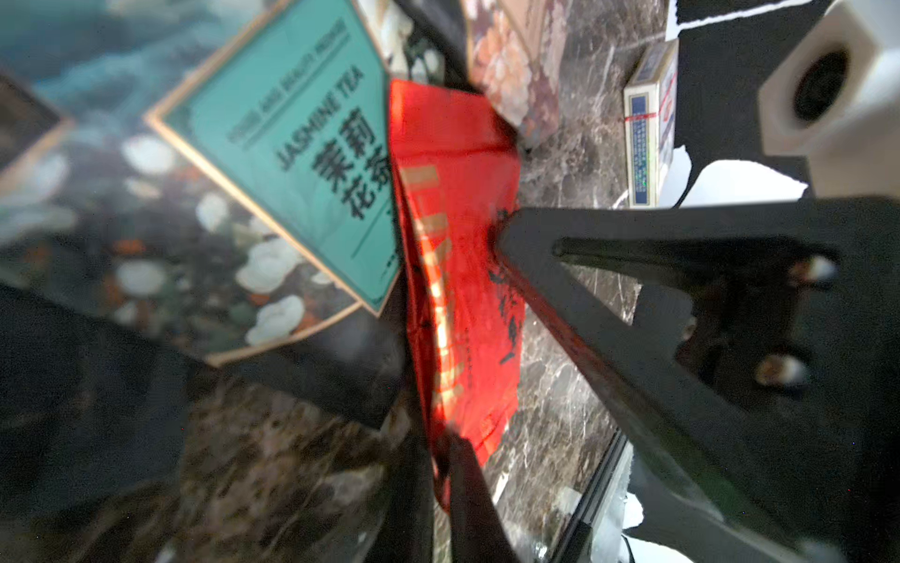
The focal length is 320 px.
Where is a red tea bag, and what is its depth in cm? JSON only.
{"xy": [479, 315], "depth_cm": 9.2}
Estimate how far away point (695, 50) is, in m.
0.321
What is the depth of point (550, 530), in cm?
20.7
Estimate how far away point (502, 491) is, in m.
0.145
